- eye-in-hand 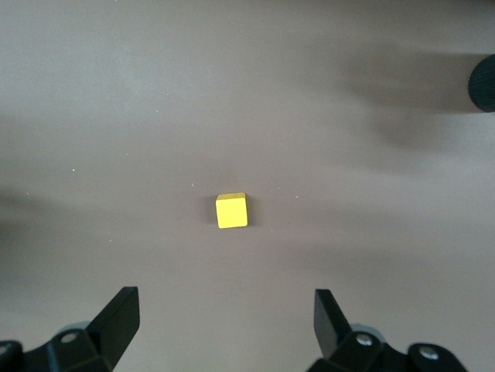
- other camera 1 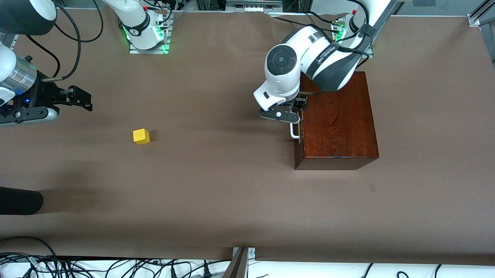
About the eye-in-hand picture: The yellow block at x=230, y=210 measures 5.4 cm across.
